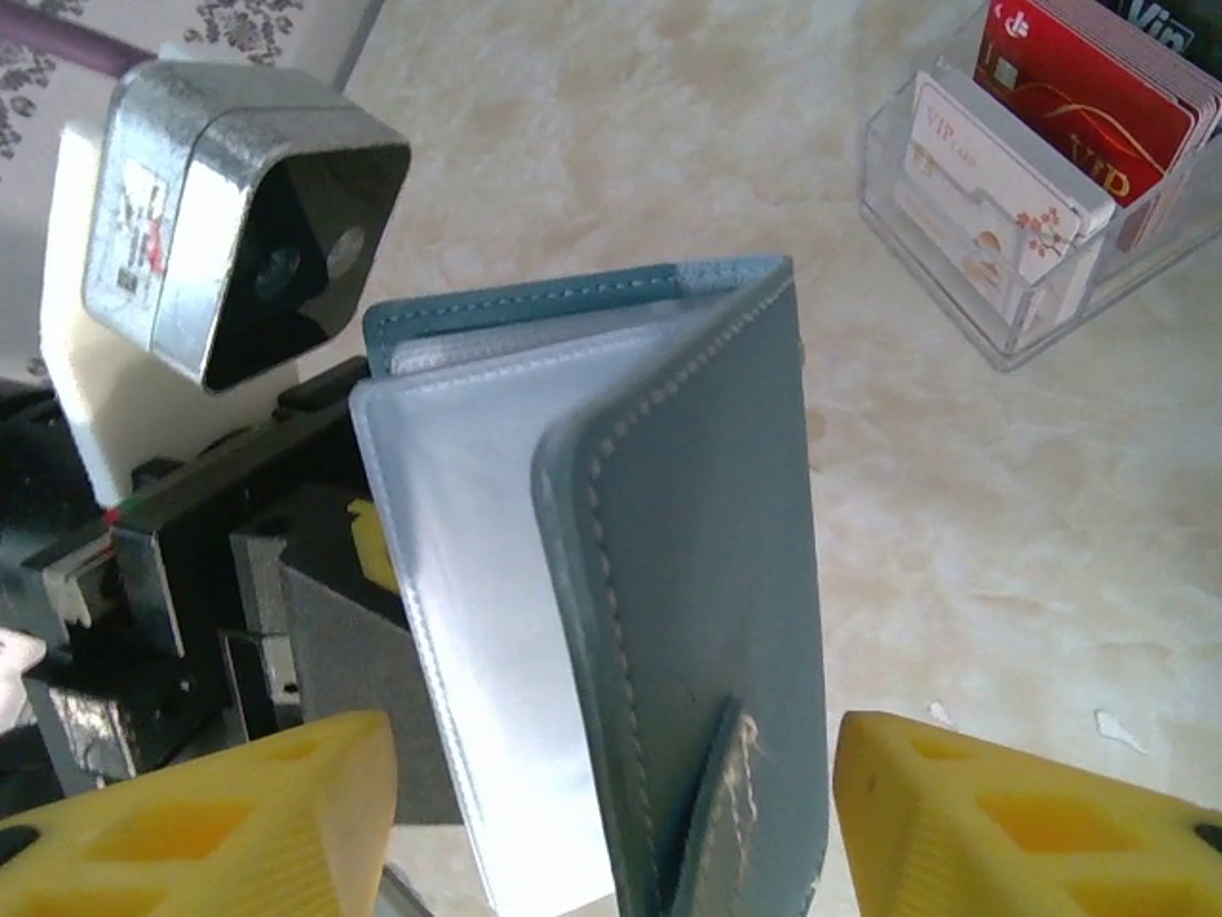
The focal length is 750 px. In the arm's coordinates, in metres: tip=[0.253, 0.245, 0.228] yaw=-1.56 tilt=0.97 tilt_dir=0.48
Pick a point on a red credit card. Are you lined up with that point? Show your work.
Red credit card: at (1100, 113)
Going straight down, the gripper lands at: (955, 751)
Gap right in the picture ≈ 0.087 m
Gap up in the picture ≈ 0.193 m
Picture right, in the arm's axes = (cos(yaw), sin(yaw)) = (cos(-1.56), sin(-1.56)) = (0.011, -1.000)
Picture up, in the arm's axes = (-sin(yaw), cos(yaw)) = (1.000, 0.011)
Move = gap right × picture right + gap up × picture up = 0.087 × (0.011, -1.000) + 0.193 × (1.000, 0.011) = (0.194, -0.085) m
New position = tip + move = (0.253, 0.245) + (0.194, -0.085) = (0.447, 0.160) m
Distance to move = √(0.194² + (-0.085)²) = 0.212 m
Lined up (within 0.02 m)? 0.212 ≥ 0.02, so no
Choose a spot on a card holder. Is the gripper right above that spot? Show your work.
Card holder: at (583, 444)
Going straight down, the gripper lands at: (955, 751)
Gap right in the picture ≈ 0.024 m, after correcting for the viewing angle (in raw pixels, the point is left of the landing spot)
Gap up in the picture ≈ 0.022 m
Picture right, in the arm's axes = (cos(yaw), sin(yaw)) = (cos(-1.56), sin(-1.56)) = (0.011, -1.000)
Picture up, in the arm's axes = (-sin(yaw), cos(yaw)) = (1.000, 0.011)
Move = gap right × picture right + gap up × picture up = 0.024 × (0.011, -1.000) + 0.022 × (1.000, 0.011) = (0.022, -0.024) m
New position = tip + move = (0.253, 0.245) + (0.022, -0.024) = (0.275, 0.221) m
Distance to move = √(0.022² + (-0.024)²) = 0.033 m
Lined up (within 0.02 m)? 0.033 ≥ 0.02, so no
